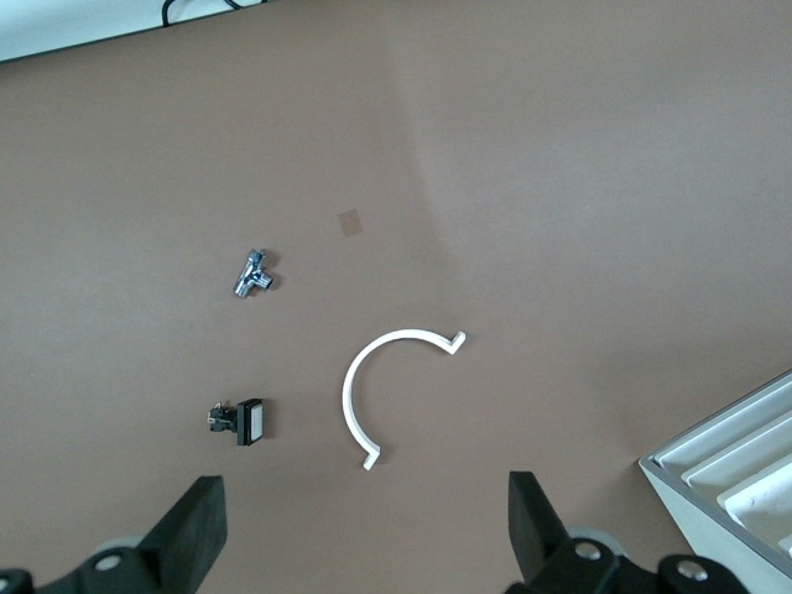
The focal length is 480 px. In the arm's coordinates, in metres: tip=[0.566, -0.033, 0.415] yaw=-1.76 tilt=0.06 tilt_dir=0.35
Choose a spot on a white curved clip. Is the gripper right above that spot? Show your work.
White curved clip: pixel (418, 334)
Going straight down, the gripper lands at: (402, 339)
Error right in the picture ≈ 0.020 m
Error up in the picture ≈ 0.008 m
Picture right, in the arm's axes = (cos(yaw), sin(yaw)) = (cos(-1.76), sin(-1.76)) = (-0.188, -0.982)
Picture up, in the arm's axes = (-sin(yaw), cos(yaw)) = (0.982, -0.188)
Move = error right · picture right + error up · picture up = 0.020 · (-0.188, -0.982) + 0.008 · (0.982, -0.188) = (0.004, -0.021) m
Goal = tip + move = (0.566, -0.033) + (0.004, -0.021) = (0.570, -0.054) m
Distance to move = √(0.004² + (-0.021)²) = 0.021 m
Lined up (within 0.02 m)? 0.021 ≥ 0.02, so no
